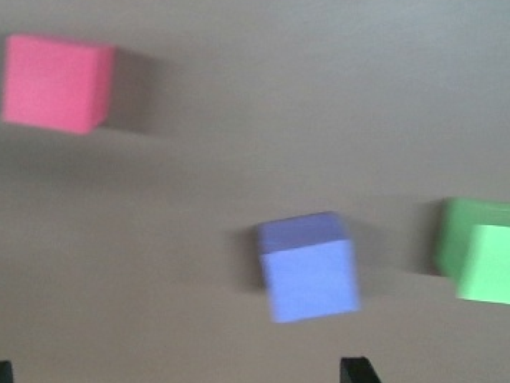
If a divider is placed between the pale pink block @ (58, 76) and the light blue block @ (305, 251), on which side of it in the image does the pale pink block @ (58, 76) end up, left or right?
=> Left
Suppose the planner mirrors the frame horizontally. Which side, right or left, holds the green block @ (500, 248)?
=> Left
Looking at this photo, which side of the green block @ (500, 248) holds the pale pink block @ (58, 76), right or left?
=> Left
